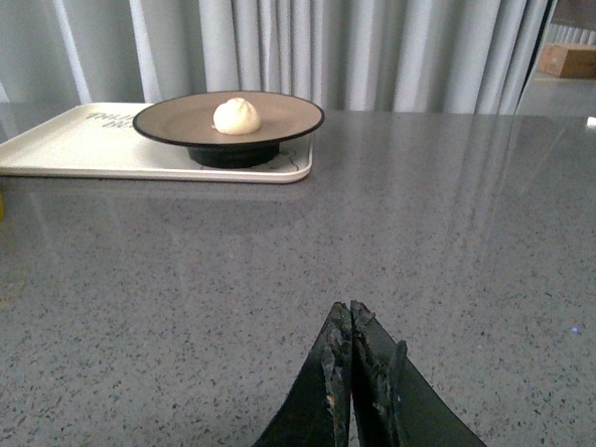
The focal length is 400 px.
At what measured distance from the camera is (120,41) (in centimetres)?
68.5

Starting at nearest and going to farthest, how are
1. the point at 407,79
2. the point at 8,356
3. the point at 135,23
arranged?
1. the point at 8,356
2. the point at 135,23
3. the point at 407,79

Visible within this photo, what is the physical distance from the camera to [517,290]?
11.27 inches

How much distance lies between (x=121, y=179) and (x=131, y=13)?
36.2cm

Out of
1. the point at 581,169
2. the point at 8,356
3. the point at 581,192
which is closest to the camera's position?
the point at 8,356

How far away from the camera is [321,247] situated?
332mm

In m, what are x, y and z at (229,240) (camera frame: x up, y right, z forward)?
(-0.014, -0.058, 0.340)

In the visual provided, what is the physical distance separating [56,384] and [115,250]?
0.425 ft

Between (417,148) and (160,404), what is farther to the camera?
(417,148)

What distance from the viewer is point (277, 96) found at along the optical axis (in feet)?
1.896

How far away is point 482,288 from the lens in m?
0.287

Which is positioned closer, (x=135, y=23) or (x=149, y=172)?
(x=149, y=172)

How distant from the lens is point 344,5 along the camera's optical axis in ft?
2.110

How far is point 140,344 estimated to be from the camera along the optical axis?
24.0 centimetres

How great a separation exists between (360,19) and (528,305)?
0.534m

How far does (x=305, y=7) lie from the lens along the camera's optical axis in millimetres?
614

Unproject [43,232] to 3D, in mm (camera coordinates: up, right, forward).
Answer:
(-7, -221, 350)

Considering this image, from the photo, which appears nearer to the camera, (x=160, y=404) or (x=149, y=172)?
(x=160, y=404)

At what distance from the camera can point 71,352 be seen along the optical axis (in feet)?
0.769

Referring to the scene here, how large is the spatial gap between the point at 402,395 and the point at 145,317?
8.92 inches

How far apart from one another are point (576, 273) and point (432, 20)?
0.481 meters

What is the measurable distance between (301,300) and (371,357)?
0.200m

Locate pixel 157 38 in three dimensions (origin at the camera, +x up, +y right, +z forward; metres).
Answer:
(0.296, -0.224, 0.641)
